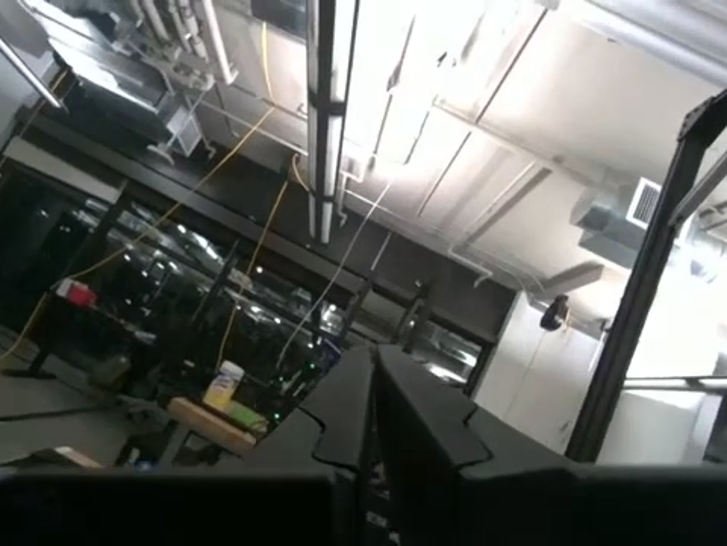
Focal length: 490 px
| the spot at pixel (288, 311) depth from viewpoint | 466.3cm |
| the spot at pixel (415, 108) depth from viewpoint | 313.3cm |
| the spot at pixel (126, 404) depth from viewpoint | 436.4cm |
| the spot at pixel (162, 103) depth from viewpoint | 430.6cm |
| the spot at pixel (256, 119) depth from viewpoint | 433.7cm |
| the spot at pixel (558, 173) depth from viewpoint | 313.2cm |
